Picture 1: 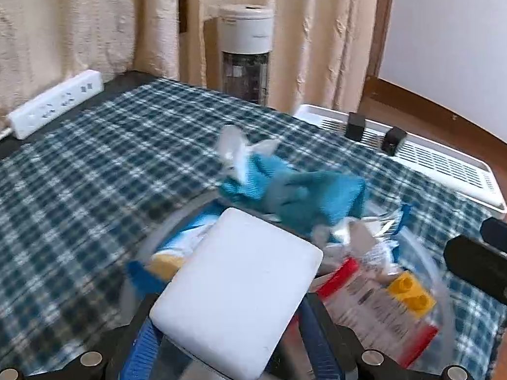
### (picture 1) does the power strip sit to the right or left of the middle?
left

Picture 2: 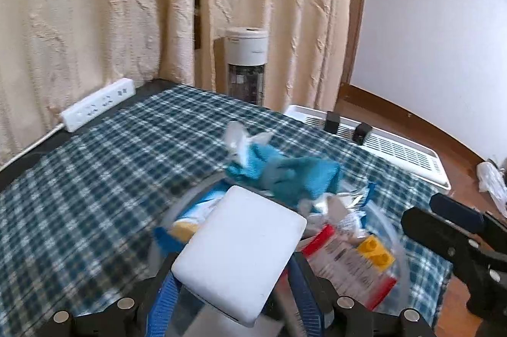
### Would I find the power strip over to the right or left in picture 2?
left

